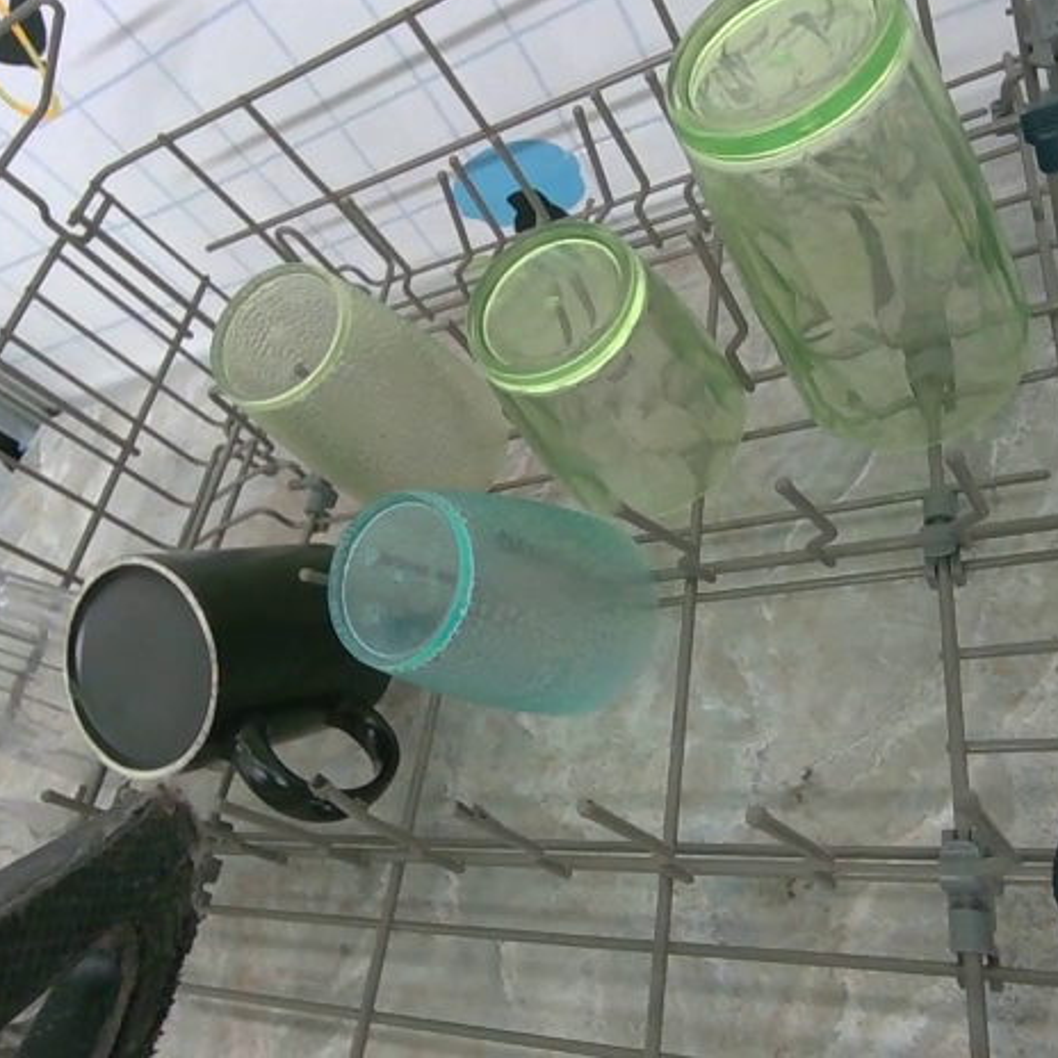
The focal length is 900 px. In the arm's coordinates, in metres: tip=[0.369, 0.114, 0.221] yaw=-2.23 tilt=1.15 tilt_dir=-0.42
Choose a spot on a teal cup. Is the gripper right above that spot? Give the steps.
Teal cup: at (493, 603)
Going straight down, the gripper lands at: (954, 1024)
Gap right in the picture ≈ -0.090 m
Gap up in the picture ≈ 0.102 m
Picture right, in the arm's axes = (cos(yaw), sin(yaw)) = (cos(-2.23), sin(-2.23)) = (-0.612, -0.790)
Picture up, in the arm's axes = (-sin(yaw), cos(yaw)) = (0.790, -0.612)
Move = gap right × picture right + gap up × picture up = -0.090 × (-0.612, -0.790) + 0.102 × (0.790, -0.612) = (0.136, 0.009) m
Target = tip + move = (0.369, 0.114) + (0.136, 0.009) = (0.505, 0.123) m
Length of the move = √(0.136² + 0.009²) = 0.136 m
Lined up (within 0.02 m)? 0.136 ≥ 0.02, so no
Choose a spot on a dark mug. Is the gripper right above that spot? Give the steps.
Dark mug: at (185, 660)
Going straight down, the gripper lands at: (954, 1024)
Gap right in the picture ≈ -0.218 m
Gap up in the picture ≈ 0.112 m
Picture right, in the arm's axes = (cos(yaw), sin(yaw)) = (cos(-2.23), sin(-2.23)) = (-0.612, -0.790)
Picture up, in the arm's axes = (-sin(yaw), cos(yaw)) = (0.790, -0.612)
Move = gap right × picture right + gap up × picture up = -0.218 × (-0.612, -0.790) + 0.112 × (0.790, -0.612) = (0.222, 0.104) m
Target = tip + move = (0.369, 0.114) + (0.222, 0.104) = (0.591, 0.218) m
Length of the move = √(0.222² + 0.104²) = 0.245 m
Lined up (within 0.02 m)? 0.245 ≥ 0.02, so no
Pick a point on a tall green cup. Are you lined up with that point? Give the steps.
Tall green cup: at (847, 213)
Going straight down, the gripper lands at: (954, 1024)
Gap right in the picture ≈ 0.032 m (measured parallel to the ground, though from here the point appears left of the landing spot)
Gap up in the picture ≈ 0.163 m
Picture right, in the arm's axes = (cos(yaw), sin(yaw)) = (cos(-2.23), sin(-2.23)) = (-0.612, -0.790)
Picture up, in the arm's axes = (-sin(yaw), cos(yaw)) = (0.790, -0.612)
Move = gap right × picture right + gap up × picture up = 0.032 × (-0.612, -0.790) + 0.163 × (0.790, -0.612) = (0.109, -0.125) m
Target = tip + move = (0.369, 0.114) + (0.109, -0.125) = (0.478, -0.011) m
Length of the move = √(0.109² + (-0.125)²) = 0.166 m
Lined up (within 0.02 m)? 0.166 ≥ 0.02, so no
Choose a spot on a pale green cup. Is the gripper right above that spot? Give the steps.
Pale green cup: at (354, 386)
Going straight down, the gripper lands at: (954, 1024)
Gap right in the picture ≈ -0.145 m
Gap up in the picture ≈ 0.196 m
Picture right, in the arm's axes = (cos(yaw), sin(yaw)) = (cos(-2.23), sin(-2.23)) = (-0.612, -0.790)
Picture up, in the arm's axes = (-sin(yaw), cos(yaw)) = (0.790, -0.612)
Move = gap right × picture right + gap up × picture up = -0.145 × (-0.612, -0.790) + 0.196 × (0.790, -0.612) = (0.244, -0.005) m
Target = tip + move = (0.369, 0.114) + (0.244, -0.005) = (0.613, 0.109) m
Length of the move = √(0.244² + (-0.005)²) = 0.244 m
Lined up (within 0.02 m)? 0.244 ≥ 0.02, so no
